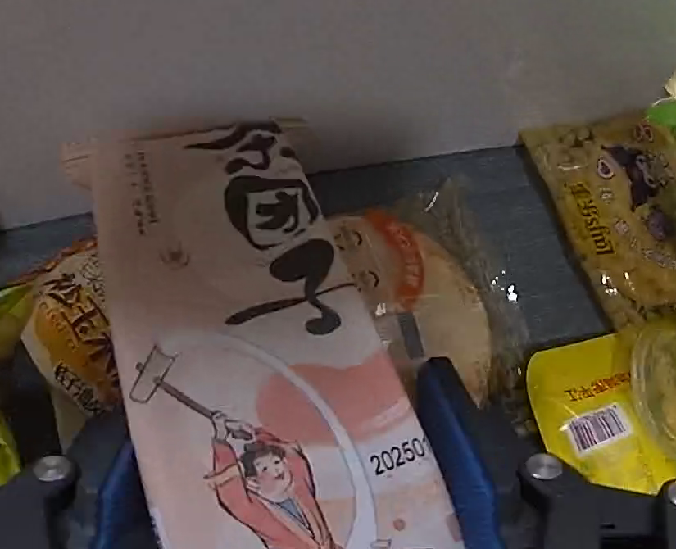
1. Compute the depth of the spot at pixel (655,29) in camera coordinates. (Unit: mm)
128 mm from the camera.
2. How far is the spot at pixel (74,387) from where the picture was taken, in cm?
It's 11.9 cm away.
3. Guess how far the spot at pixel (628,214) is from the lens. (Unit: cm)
I'd estimate 15.5 cm.
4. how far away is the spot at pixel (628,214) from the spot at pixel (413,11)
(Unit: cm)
Roughly 10.5 cm in a straight line.
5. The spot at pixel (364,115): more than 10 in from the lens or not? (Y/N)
N.
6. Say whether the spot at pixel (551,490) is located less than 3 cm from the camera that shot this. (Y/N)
N.
